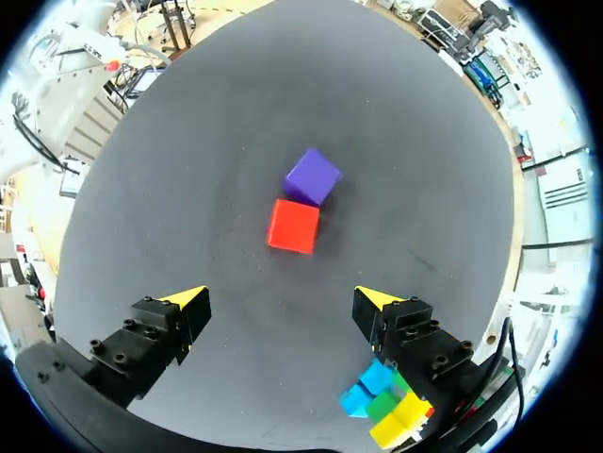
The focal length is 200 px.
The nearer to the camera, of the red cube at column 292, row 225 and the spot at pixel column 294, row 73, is the red cube at column 292, row 225.
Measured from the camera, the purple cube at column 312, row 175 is 5 inches away.
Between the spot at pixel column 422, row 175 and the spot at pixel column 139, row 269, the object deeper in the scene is the spot at pixel column 422, row 175.
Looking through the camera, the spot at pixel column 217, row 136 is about 6 inches away.
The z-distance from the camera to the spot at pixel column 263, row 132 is 6 inches.
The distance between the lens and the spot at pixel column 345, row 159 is 7 inches.
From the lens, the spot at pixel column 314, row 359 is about 6 inches away.
